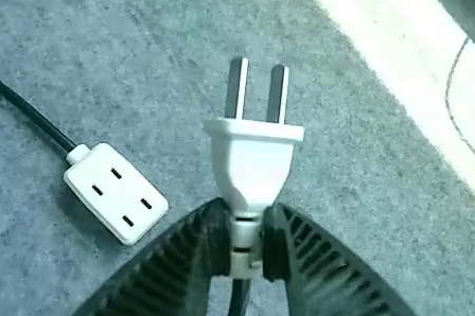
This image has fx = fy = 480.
- How far does the camera sit from the white two-prong plug, in centimeters? Answer in a sentence.
- It's roughly 12.7cm from the lens.
- How long is the white outlet socket from one end to the other, in centimeters? Tell me briefly.
- Roughly 5.8cm at its longest.
- Could you estimate how far the white outlet socket is from the camera, in centimeters? Answer in a sentence.
- It's roughly 23.9cm from the lens.
